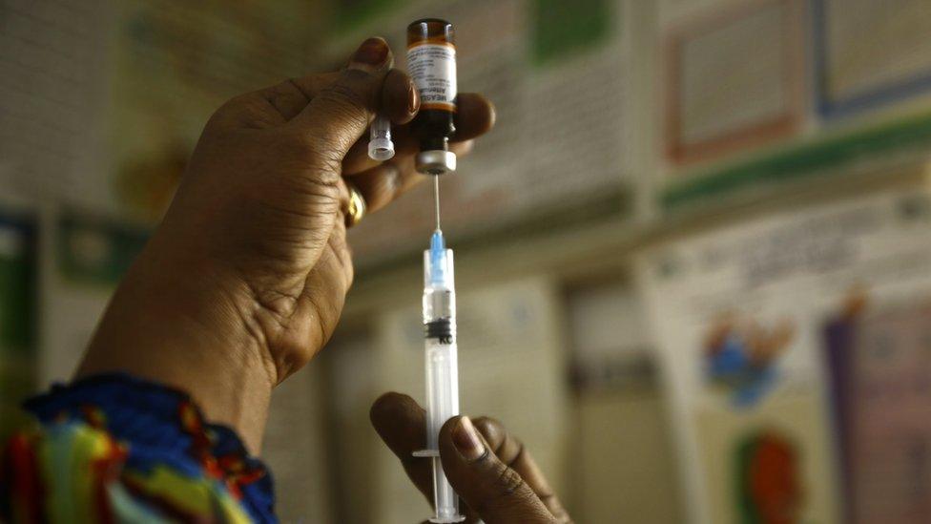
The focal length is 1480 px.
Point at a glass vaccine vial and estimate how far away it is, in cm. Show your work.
Location: (434, 91)
Endpoints: (430, 18), (436, 173)
Span in pixels = √((436 − 430)² + (173 − 18)²) = 155 px
True span ≈ 4.8 cm
Depth = focal length × true span ÷ span in pixels = 1480 × 4.8 ÷ 155 = 45.8 cm
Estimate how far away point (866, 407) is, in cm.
62.7
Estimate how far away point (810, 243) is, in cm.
65.4
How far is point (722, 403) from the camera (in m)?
0.679
